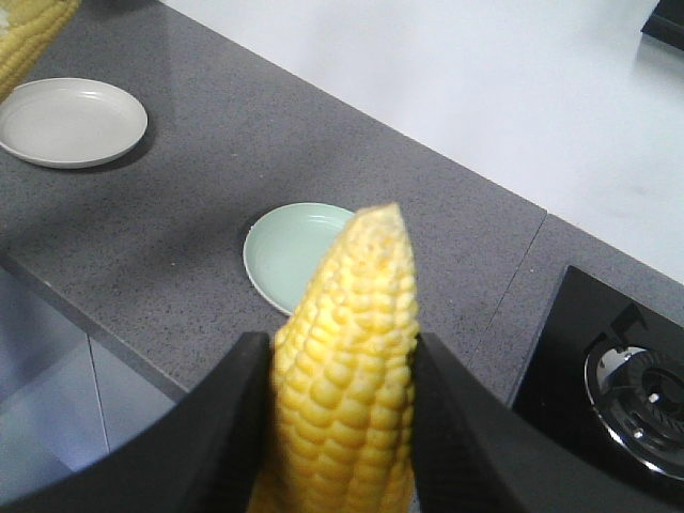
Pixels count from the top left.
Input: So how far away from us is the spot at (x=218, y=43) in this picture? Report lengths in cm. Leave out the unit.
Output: 101.2
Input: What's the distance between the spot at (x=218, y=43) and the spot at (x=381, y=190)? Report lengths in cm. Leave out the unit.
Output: 46.5
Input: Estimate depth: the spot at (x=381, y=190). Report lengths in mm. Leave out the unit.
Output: 815
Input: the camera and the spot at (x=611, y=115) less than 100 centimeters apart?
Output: Yes.
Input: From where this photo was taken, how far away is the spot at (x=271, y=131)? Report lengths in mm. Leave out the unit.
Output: 858
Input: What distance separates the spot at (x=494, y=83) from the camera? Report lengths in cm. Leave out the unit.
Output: 81.4
